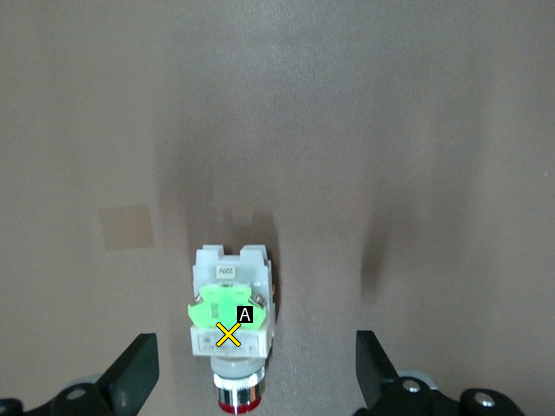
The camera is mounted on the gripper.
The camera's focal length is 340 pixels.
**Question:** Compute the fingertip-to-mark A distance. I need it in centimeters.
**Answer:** 2 cm

